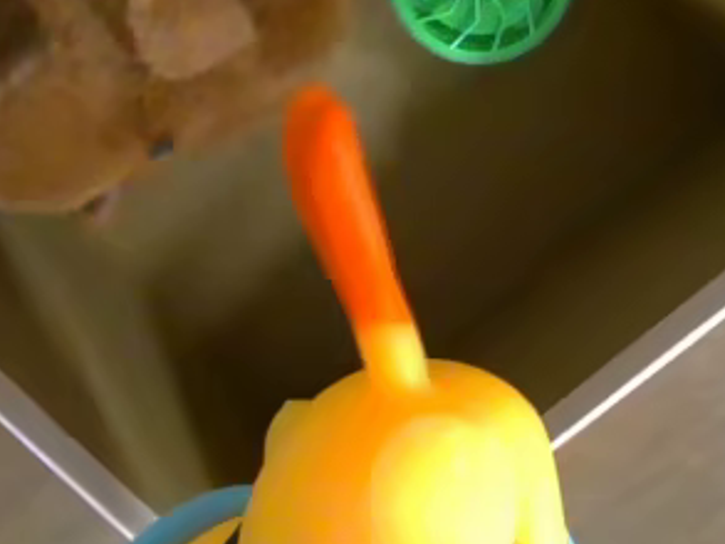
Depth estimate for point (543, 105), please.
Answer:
25.1 cm.
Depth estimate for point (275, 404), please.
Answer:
28.5 cm.
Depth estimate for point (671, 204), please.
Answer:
22.5 cm.
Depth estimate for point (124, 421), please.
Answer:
21.3 cm.
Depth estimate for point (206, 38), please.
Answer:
16.4 cm.
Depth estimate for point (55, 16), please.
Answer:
16.2 cm.
